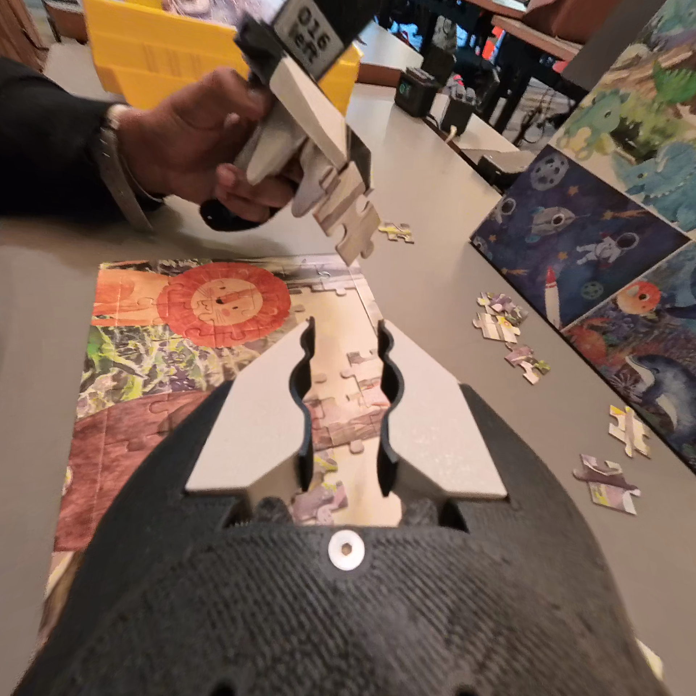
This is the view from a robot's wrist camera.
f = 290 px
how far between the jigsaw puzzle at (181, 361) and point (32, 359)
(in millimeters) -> 85 millimeters
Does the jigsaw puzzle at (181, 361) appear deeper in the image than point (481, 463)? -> yes
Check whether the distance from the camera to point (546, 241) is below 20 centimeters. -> no
